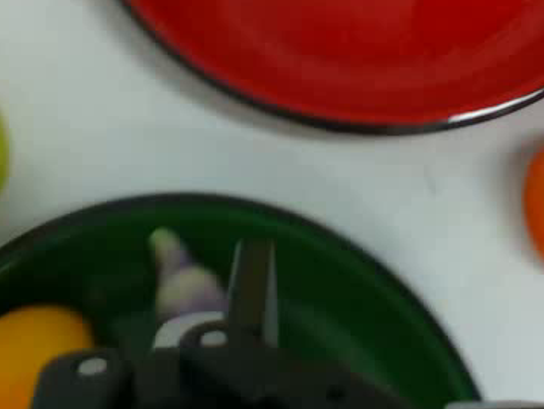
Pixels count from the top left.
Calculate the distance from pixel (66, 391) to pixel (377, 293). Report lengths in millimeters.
232 mm
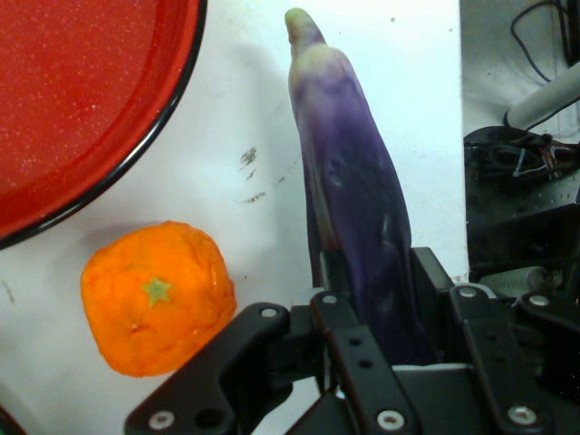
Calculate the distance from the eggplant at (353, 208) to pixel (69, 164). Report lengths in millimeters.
135 mm
